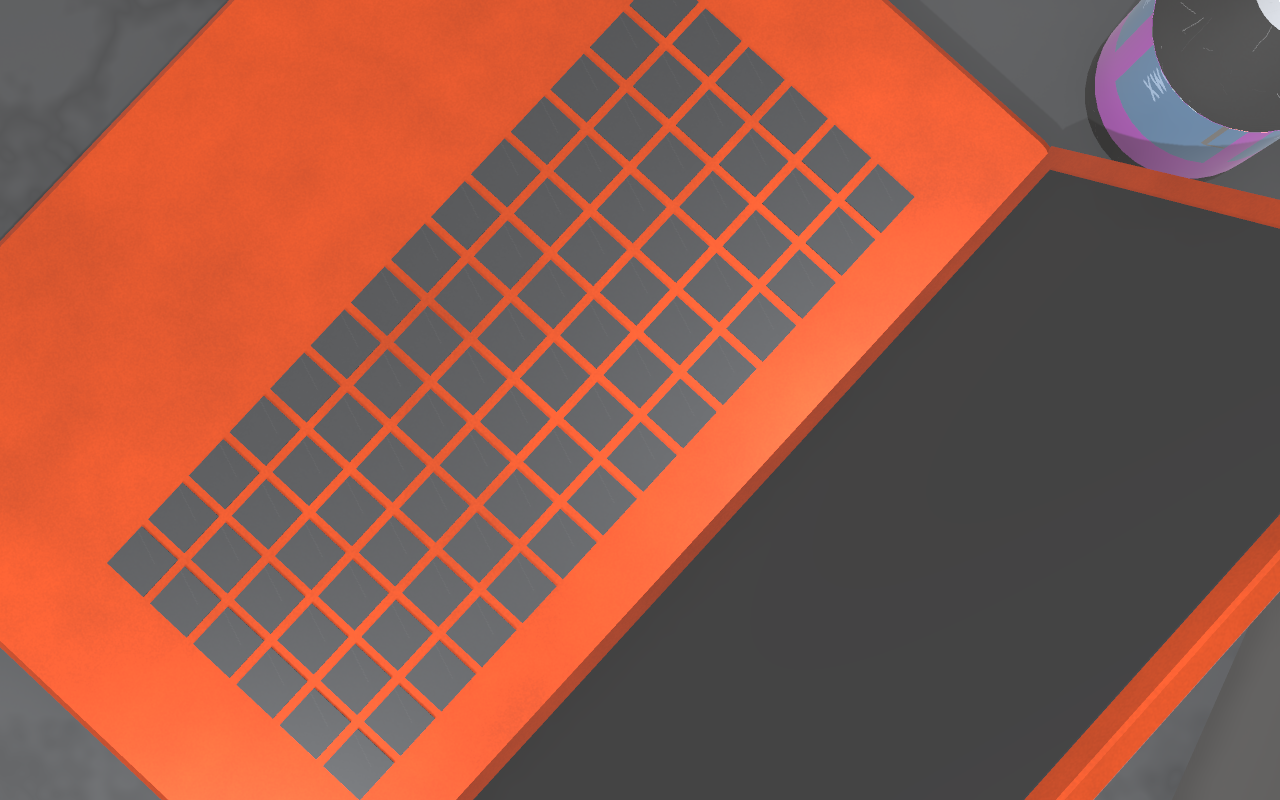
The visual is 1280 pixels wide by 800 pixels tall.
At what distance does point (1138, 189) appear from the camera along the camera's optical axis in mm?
598

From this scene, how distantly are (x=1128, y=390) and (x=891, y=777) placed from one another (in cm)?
12.4

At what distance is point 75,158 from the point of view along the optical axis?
0.664 meters

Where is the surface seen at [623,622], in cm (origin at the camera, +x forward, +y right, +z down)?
(63.8, -0.5, 7.1)

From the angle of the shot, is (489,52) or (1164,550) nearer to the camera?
(1164,550)

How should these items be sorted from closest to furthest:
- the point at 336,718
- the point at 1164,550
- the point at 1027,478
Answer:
the point at 1164,550 < the point at 1027,478 < the point at 336,718

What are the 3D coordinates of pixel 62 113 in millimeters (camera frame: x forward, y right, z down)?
(665, -192, -95)

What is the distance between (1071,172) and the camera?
2.075 feet

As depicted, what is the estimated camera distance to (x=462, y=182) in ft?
2.136

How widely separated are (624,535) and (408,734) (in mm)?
93

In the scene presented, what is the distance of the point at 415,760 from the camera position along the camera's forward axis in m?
0.638

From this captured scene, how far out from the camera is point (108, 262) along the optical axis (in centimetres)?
64.9

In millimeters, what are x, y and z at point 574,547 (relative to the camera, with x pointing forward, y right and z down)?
(641, -21, 47)

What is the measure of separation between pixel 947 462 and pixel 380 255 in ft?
0.656

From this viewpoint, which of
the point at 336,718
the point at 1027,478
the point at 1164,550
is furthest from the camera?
the point at 336,718

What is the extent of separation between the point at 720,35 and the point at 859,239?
0.081 metres

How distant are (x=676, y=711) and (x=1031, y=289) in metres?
0.165

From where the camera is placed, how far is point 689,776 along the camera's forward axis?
1.817 ft

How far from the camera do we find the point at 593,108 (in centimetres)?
65.2

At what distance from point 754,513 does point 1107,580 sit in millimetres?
160

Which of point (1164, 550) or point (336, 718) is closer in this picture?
point (1164, 550)

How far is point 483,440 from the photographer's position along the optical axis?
2.112ft

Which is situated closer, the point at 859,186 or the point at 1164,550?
the point at 1164,550
